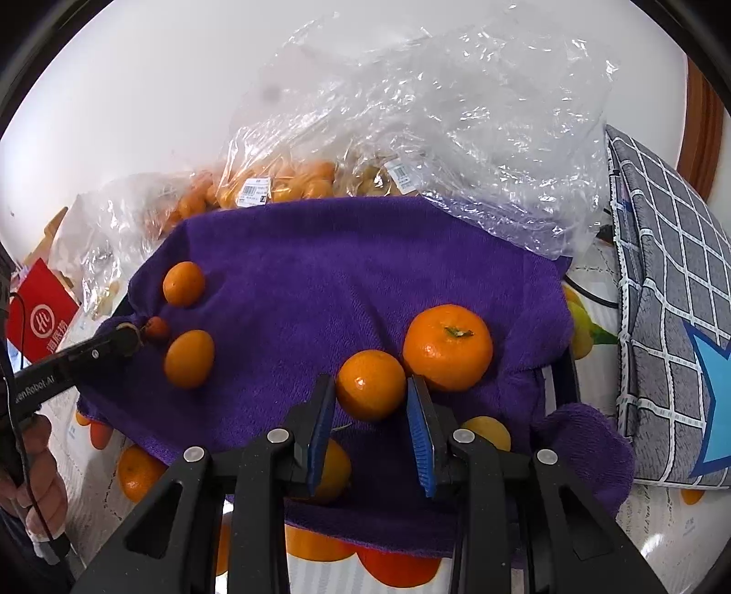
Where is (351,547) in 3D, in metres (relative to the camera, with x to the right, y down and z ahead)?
(-0.009, 0.107, 0.094)

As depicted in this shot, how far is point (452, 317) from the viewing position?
0.121 metres

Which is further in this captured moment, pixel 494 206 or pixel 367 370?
pixel 494 206

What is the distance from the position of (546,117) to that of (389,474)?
0.786 ft

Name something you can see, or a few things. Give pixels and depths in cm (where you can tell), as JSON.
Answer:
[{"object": "big clear plastic bag", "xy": [457, 137]}, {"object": "red card", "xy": [41, 315]}, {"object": "grey checked cushion", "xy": [663, 320]}, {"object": "large orange", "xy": [448, 347], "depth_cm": 11.5}, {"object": "oval orange fruit", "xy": [190, 359], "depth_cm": 14.1}]

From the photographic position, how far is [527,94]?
0.426ft

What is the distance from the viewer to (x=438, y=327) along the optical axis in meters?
0.120

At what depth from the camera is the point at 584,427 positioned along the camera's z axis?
3.17 inches

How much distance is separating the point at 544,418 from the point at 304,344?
0.447ft

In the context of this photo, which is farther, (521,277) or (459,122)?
(459,122)

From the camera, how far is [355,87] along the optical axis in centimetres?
23.4

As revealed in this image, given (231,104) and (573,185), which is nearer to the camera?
(573,185)

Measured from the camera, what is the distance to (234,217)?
232 millimetres

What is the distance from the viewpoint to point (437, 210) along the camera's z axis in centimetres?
18.5

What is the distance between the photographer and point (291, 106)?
25.7 centimetres

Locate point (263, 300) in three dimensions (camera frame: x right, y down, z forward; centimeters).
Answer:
(-7.8, -0.8, 19.5)

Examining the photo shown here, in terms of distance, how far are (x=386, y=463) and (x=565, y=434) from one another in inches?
3.15

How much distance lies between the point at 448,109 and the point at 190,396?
293mm
